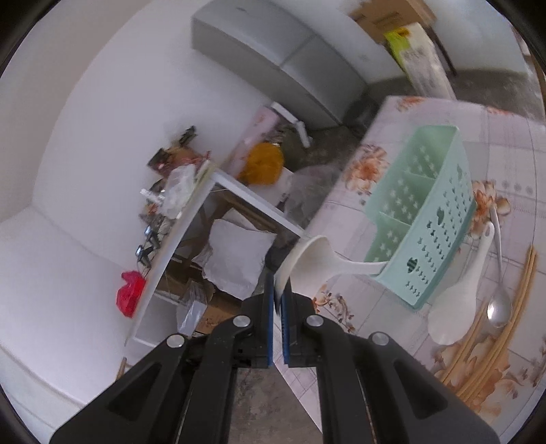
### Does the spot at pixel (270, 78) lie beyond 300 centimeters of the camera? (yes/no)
no

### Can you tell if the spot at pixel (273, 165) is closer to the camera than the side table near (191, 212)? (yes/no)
no

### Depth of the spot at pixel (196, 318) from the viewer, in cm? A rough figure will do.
116 centimeters

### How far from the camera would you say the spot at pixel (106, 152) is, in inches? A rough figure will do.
58 inches

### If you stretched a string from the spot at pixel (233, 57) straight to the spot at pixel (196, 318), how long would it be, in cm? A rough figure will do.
205 centimeters

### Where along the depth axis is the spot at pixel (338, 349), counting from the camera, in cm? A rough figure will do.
6 centimeters

